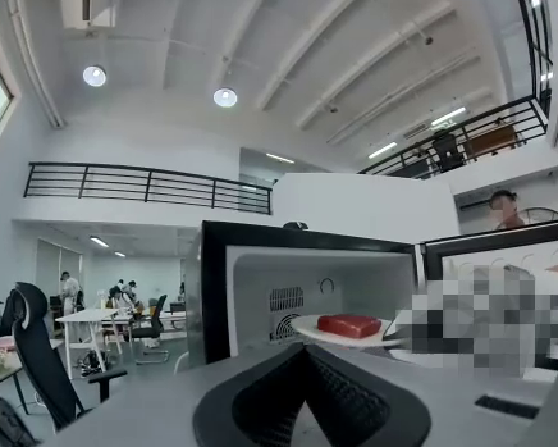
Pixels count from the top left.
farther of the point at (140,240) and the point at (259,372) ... The point at (140,240)
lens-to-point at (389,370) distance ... 0.06 m
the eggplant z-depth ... Can't see any eggplant
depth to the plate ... 0.18 m
